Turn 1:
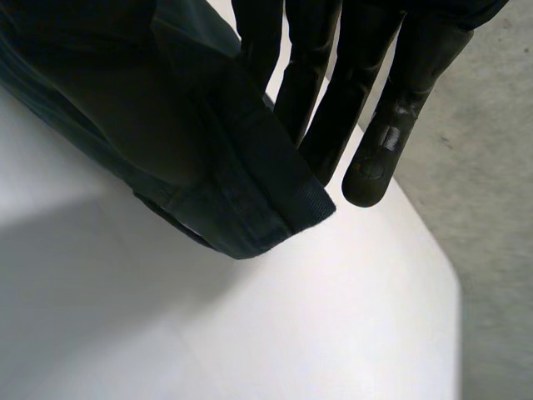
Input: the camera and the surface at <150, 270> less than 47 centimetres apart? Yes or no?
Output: yes
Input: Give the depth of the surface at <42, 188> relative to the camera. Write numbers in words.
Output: seventeen centimetres
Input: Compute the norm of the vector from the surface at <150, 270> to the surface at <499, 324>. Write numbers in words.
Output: seventy centimetres
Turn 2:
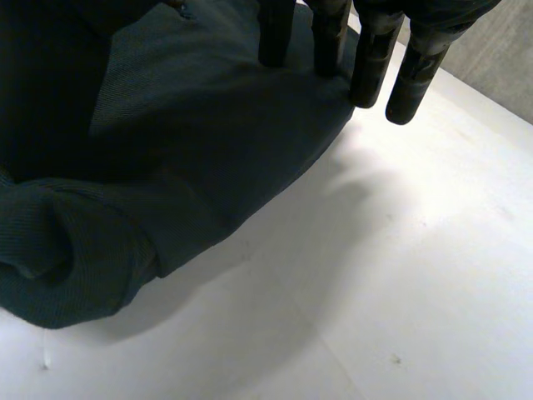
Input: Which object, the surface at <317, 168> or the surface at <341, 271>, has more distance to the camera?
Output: the surface at <317, 168>
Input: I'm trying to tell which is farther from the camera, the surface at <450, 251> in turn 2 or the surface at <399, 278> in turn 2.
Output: the surface at <450, 251> in turn 2
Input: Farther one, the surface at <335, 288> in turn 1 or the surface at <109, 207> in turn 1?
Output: the surface at <335, 288> in turn 1
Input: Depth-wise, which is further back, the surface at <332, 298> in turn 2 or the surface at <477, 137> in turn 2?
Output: the surface at <477, 137> in turn 2
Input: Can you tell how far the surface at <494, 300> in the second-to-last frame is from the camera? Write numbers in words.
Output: sixty-one centimetres
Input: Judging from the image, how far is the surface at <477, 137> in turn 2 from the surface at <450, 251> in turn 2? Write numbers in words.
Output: twenty-one centimetres
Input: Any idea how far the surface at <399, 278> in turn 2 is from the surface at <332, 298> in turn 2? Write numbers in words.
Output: four centimetres
